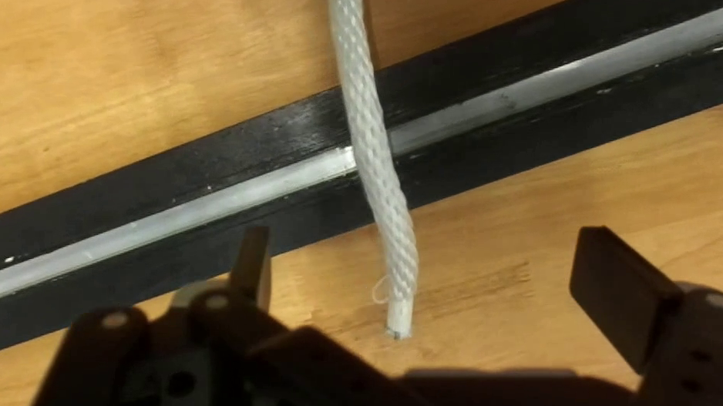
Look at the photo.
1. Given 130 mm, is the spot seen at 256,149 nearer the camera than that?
No
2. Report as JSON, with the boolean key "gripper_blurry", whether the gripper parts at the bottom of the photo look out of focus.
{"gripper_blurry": true}
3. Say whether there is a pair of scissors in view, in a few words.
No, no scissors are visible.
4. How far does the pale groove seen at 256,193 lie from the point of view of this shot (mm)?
273 mm
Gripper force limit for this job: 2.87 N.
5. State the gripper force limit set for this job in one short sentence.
The gripper force limit is 2.87 N.
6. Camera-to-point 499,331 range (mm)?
345 mm
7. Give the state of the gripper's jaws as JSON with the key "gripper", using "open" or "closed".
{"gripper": "open"}
